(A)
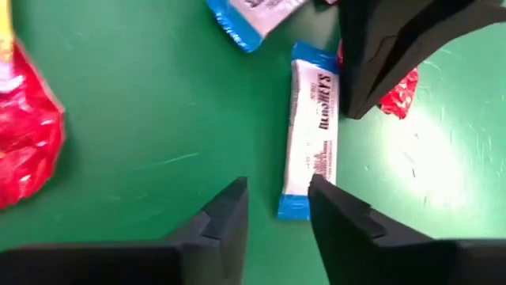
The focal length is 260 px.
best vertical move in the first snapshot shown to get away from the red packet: down
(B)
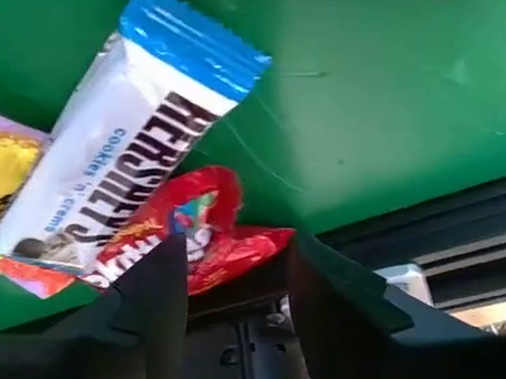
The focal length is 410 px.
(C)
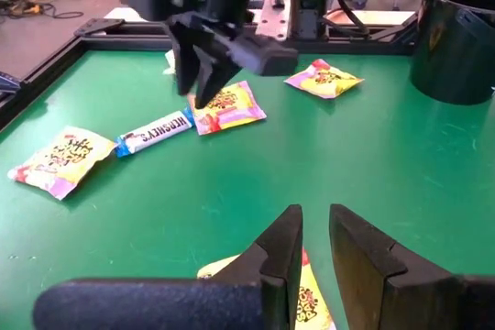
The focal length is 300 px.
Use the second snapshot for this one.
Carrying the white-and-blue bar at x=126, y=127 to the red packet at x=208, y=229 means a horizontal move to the right in the frame.
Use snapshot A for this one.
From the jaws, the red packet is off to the left as seen in the photo.
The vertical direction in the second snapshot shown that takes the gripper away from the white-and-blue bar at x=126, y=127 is down.
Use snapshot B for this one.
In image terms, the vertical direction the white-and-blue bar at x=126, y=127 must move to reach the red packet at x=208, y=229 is down.
